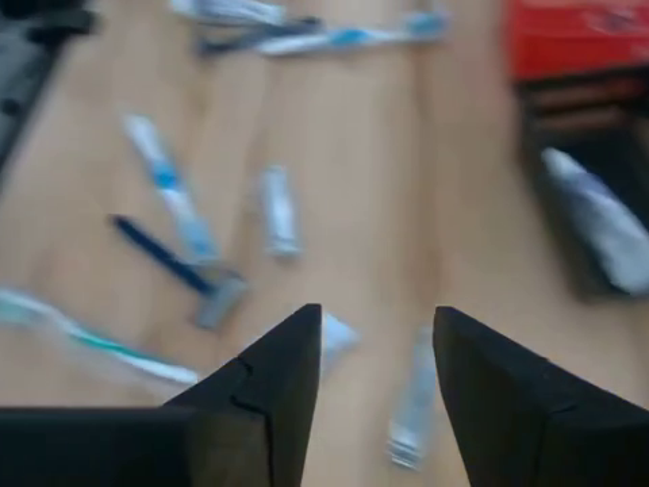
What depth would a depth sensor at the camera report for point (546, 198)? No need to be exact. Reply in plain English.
Point (546, 198) sits 27 cm from the camera.
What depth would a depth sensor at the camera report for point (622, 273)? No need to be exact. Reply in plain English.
Point (622, 273) sits 26 cm from the camera.
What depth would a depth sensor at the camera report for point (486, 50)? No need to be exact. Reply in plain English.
Point (486, 50) sits 37 cm from the camera.
